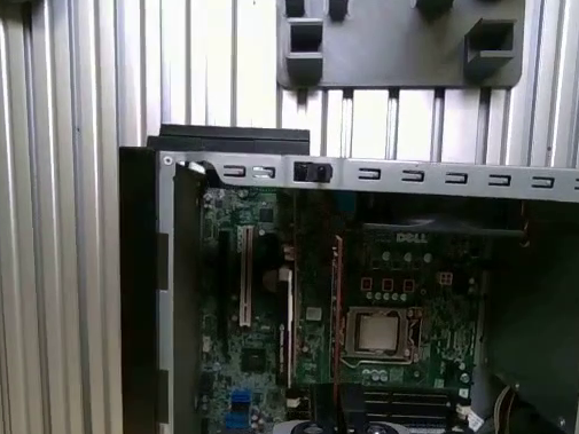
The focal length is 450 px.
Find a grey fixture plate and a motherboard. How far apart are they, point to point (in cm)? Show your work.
Grey fixture plate: at (384, 45), depth ~ 37.8 cm
Motherboard: at (320, 294), depth ~ 39.9 cm
Offset across the image ~ 21.7 cm
Depth offset = 39.9 - 37.8 = 2.1 cm
Distance = sqrt(offset across the image**2 + depth offset**2) = sqrt(21.7**2 + 2.1**2) = 21.8 cm
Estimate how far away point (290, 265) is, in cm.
33.5
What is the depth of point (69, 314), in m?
0.419
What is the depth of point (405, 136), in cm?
39.2
